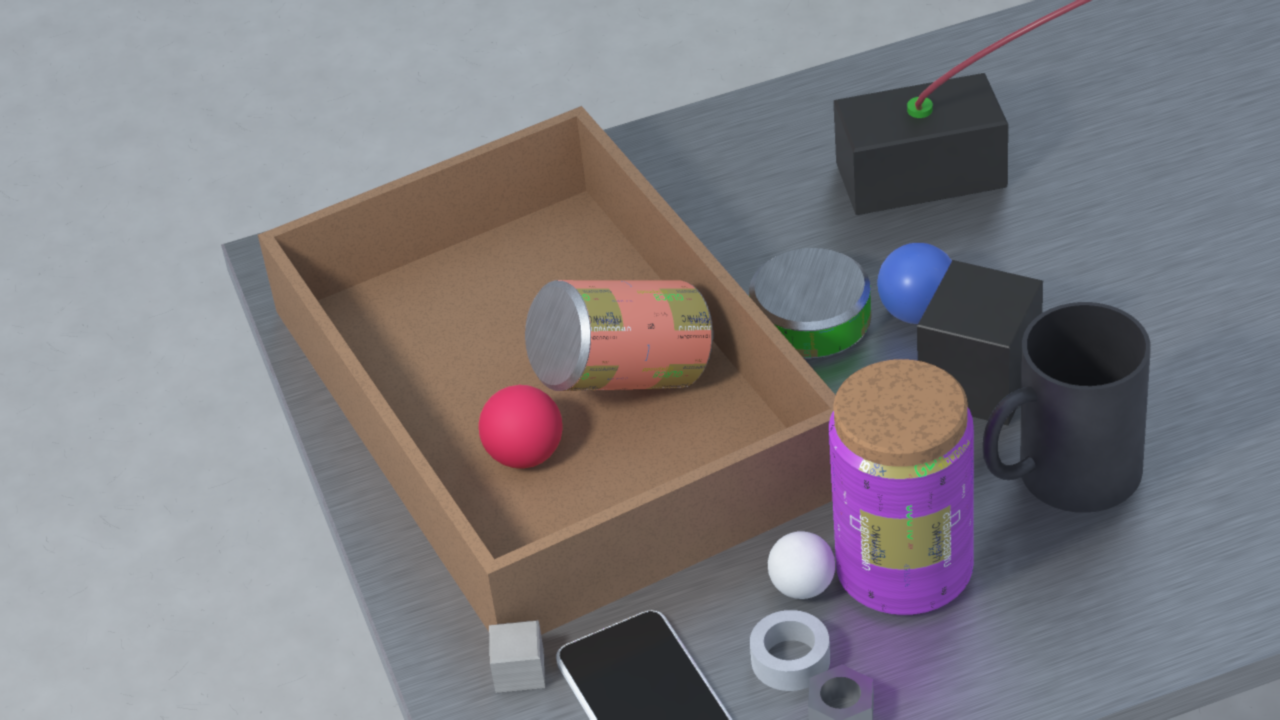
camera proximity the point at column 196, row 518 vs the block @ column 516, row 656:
The block @ column 516, row 656
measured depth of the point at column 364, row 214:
1.91 m
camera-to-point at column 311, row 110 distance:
3.12 m
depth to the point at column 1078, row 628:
1.66 m
